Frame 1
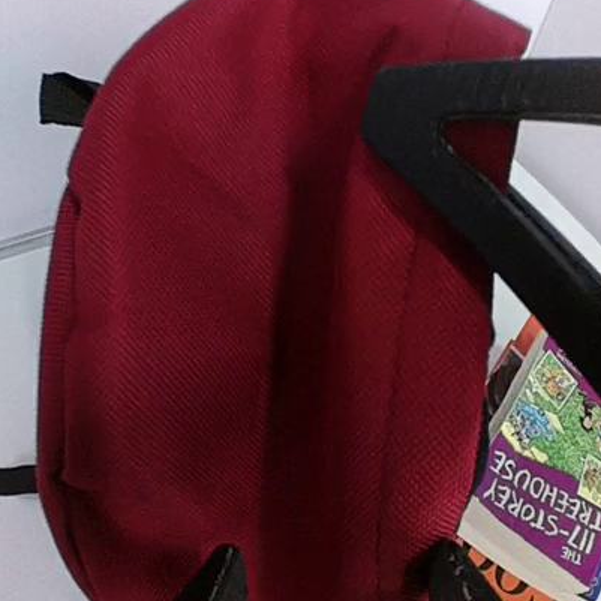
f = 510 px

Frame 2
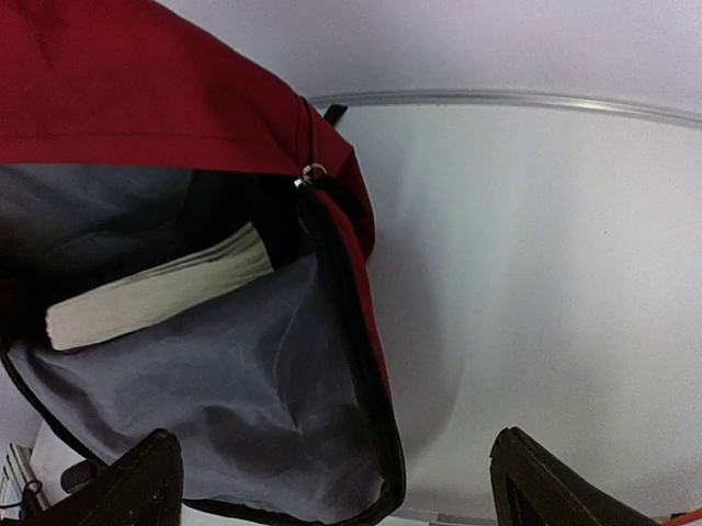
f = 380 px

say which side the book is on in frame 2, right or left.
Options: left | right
left
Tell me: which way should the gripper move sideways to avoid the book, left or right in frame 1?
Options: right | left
left
